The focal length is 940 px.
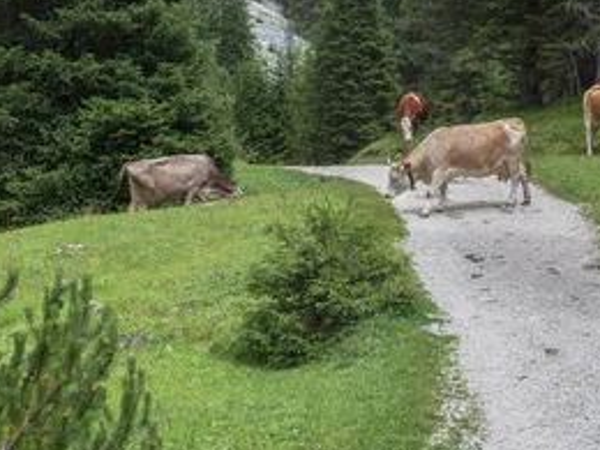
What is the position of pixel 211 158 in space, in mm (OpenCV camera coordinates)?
(-2361, -1784, 25133)

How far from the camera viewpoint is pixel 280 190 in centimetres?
2559

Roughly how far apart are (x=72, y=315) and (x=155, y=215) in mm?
14139

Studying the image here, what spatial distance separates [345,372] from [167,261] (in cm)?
702

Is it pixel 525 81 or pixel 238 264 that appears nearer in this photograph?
pixel 238 264

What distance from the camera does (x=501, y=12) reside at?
3756 cm

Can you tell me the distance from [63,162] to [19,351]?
1836 cm

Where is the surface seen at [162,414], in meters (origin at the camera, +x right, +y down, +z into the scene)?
(-1.34, 1.85, 9.28)

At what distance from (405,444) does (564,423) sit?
1.62 metres

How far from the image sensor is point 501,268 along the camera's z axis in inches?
592

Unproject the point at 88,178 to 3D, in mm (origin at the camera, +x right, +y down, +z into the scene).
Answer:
(-5432, -1191, 24351)

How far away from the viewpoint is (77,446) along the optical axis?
7.11m

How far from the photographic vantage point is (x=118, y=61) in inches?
980

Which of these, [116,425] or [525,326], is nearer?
[116,425]

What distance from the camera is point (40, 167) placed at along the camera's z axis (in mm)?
24300

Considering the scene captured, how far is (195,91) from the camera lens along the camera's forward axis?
998 inches

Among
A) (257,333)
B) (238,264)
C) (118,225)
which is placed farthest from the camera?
(118,225)

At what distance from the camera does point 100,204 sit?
2436 cm

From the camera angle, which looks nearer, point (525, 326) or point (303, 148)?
point (525, 326)

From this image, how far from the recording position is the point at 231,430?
8.90m

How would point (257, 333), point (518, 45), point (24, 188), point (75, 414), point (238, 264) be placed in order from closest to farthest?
point (75, 414), point (257, 333), point (238, 264), point (24, 188), point (518, 45)

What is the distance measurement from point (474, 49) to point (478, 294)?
2681 centimetres

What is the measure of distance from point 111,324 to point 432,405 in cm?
360
